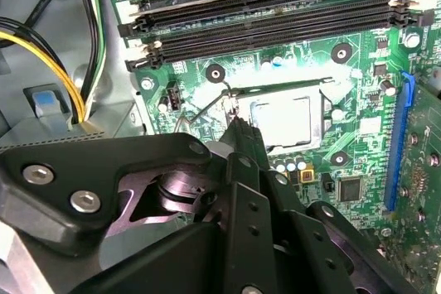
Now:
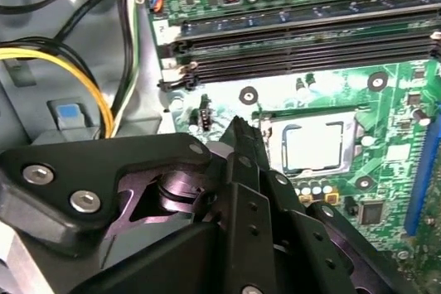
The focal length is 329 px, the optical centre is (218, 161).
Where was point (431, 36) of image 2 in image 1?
[389, 3]
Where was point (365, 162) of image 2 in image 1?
[338, 137]
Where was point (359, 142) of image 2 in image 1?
[329, 117]
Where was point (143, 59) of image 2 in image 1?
[111, 43]
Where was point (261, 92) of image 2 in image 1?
[227, 69]
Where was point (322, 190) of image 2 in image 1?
[296, 167]
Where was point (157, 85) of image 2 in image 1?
[126, 68]
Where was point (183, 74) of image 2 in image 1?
[146, 52]
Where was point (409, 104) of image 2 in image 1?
[376, 75]
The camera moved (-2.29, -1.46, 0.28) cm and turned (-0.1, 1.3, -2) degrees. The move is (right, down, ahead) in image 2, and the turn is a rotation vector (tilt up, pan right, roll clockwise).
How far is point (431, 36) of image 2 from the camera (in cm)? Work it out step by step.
In image 1: (389, 3)
Lens distortion: small
Without the rotation = (389, 3) rotated by (0.1, -1.3, 2) degrees = (385, 10)
Disparity in x = 385 - 431 = -46 px
Pixels from centre = 385 - 218 = 167 px
Depth = (focal length × move right - pixels from centre × move ahead) / disparity = (329 × (-2.29) - 167 × 0.28) / (-46) = (-753.41 - 46.76) / (-46) = -800.17 / (-46) = 17.4 cm
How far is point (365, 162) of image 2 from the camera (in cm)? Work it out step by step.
In image 1: (338, 137)
Lens distortion: small
Without the rotation = (338, 137) rotated by (0.1, -1.3, 2) degrees = (330, 141)
Disparity in x = 330 - 365 = -35 px
Pixels from centre = 330 - 218 = 112 px
Depth = (focal length × move right - pixels from centre × move ahead) / disparity = (329 × (-2.29) - 112 × 0.28) / (-35) = (-753.41 - 31.36) / (-35) = -784.77 / (-35) = 22.4 cm
